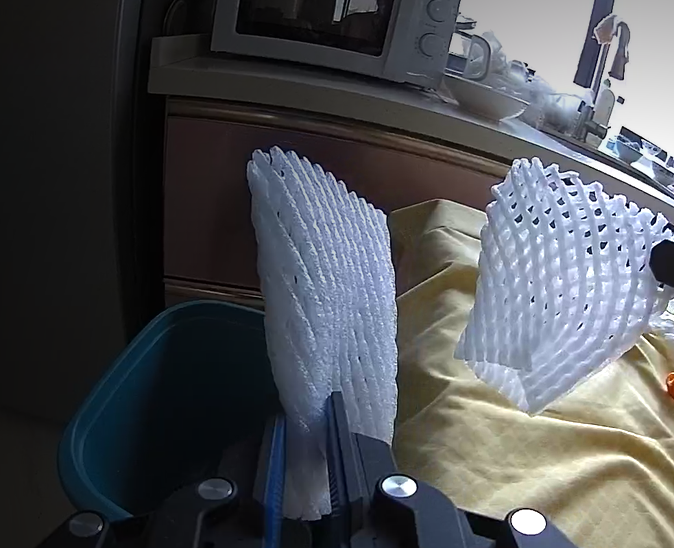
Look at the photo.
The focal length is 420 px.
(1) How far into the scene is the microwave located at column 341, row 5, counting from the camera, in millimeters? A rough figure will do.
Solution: 661
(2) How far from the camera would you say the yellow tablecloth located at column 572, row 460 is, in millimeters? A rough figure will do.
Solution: 196
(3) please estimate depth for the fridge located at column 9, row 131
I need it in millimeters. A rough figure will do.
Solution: 446
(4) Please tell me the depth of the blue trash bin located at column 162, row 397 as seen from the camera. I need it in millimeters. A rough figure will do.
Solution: 313
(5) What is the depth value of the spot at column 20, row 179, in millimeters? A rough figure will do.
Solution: 489
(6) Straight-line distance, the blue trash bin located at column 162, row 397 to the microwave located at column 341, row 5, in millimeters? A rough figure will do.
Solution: 704
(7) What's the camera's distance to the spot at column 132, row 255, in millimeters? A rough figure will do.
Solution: 651
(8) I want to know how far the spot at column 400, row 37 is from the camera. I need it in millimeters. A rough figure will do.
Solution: 682
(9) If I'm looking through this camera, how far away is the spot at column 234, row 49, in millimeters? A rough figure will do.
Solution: 691
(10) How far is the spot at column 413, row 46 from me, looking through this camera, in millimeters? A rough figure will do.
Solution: 716
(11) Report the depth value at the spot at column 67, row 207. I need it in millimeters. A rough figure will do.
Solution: 525
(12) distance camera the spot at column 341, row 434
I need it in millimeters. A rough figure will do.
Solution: 99
